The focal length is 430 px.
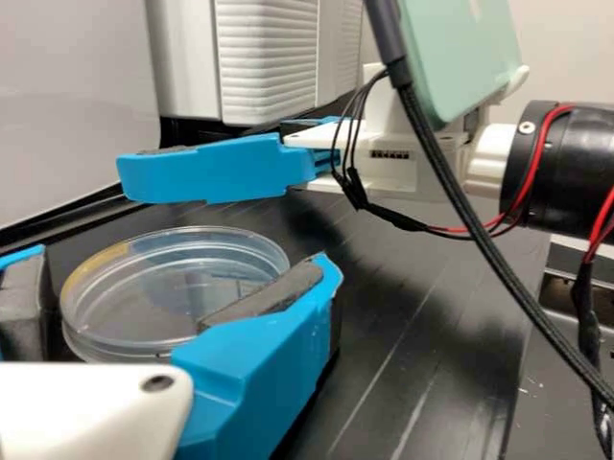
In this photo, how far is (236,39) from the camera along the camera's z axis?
18.68 inches

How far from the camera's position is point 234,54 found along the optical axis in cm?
48.2

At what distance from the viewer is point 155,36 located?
0.486 m

